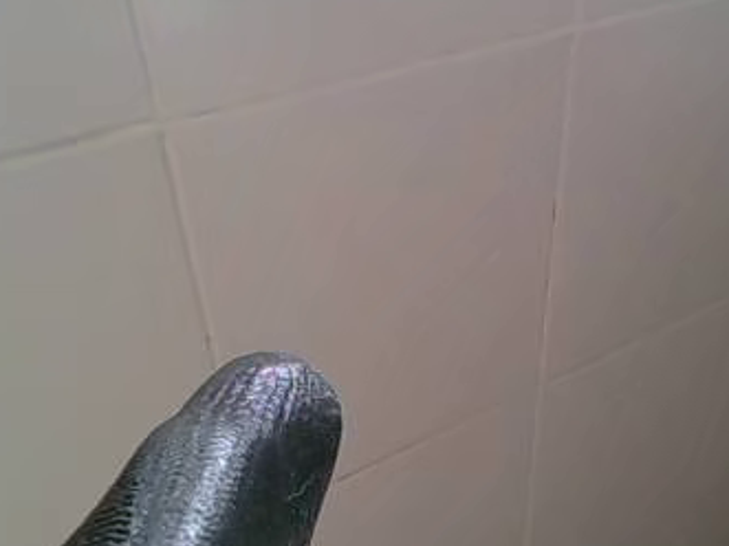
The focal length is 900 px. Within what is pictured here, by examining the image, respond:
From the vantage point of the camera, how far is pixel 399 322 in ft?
1.50

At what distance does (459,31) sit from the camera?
1.223ft

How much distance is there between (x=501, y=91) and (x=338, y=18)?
91 millimetres

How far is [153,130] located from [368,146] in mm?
90

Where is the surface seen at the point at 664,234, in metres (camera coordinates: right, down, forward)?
(0.181, -0.024, 0.523)

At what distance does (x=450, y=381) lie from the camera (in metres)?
0.51

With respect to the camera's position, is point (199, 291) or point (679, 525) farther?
point (679, 525)

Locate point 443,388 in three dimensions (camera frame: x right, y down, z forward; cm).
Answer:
(4.6, 6.6, 50.8)

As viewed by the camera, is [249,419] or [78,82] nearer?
[249,419]

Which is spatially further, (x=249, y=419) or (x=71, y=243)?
(x=71, y=243)

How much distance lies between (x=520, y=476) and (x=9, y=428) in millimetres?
342

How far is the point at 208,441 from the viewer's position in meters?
0.08

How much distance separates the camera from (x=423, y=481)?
55.3cm

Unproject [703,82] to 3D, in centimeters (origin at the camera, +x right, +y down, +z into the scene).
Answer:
(18.2, -10.3, 46.1)

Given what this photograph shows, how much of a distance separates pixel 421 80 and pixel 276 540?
1.036 ft

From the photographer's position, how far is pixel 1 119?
1.028 feet

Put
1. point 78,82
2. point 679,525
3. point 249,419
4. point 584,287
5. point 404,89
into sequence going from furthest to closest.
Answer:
point 679,525 > point 584,287 > point 404,89 > point 78,82 > point 249,419

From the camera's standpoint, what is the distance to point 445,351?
48.9 centimetres

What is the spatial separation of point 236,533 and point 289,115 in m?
0.30

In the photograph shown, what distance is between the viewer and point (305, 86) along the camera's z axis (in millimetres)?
355

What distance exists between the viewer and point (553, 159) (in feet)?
1.45

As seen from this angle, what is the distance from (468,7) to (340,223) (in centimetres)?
10.8

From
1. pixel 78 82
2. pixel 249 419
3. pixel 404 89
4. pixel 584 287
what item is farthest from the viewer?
pixel 584 287
